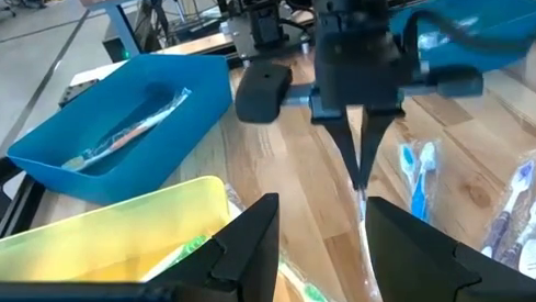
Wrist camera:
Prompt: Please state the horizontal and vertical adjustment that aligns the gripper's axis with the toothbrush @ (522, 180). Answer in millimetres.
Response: You'd move 203mm right and 77mm down.

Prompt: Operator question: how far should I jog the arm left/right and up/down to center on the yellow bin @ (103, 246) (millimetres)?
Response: Slide 193mm left and 144mm down.

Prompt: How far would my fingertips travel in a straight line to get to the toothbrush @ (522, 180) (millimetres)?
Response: Something like 297mm.

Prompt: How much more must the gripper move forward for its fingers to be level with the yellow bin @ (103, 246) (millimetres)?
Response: 194mm in the pointing direction.

